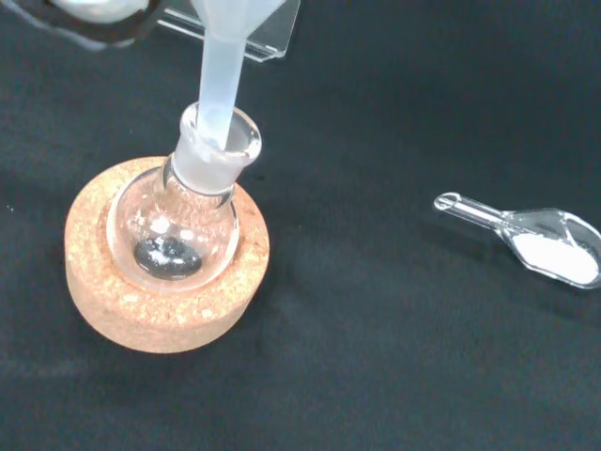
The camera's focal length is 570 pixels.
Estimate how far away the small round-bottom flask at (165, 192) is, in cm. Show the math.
Actual size ~ 4.1 cm
Edges: (129, 183), (233, 209)
Size in pixels = sqrt((233 - 129)**2 + (209 - 183)**2) = 107 px
Depth = focal length * actual size / size in pixels = 570 * 4.1 / 107 = 21.8 cm
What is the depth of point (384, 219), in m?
0.308
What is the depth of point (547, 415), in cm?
27.6
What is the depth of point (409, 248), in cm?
30.3
